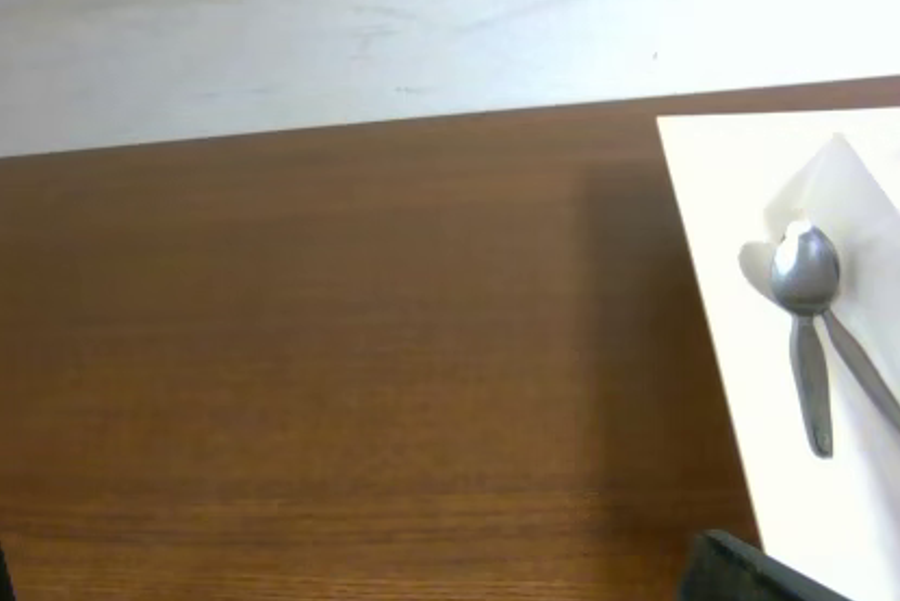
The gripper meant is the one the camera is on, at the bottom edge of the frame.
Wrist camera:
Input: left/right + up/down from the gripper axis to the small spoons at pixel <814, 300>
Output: right 22.6 centimetres and down 6.7 centimetres
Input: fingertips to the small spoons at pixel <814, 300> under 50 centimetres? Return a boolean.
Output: true
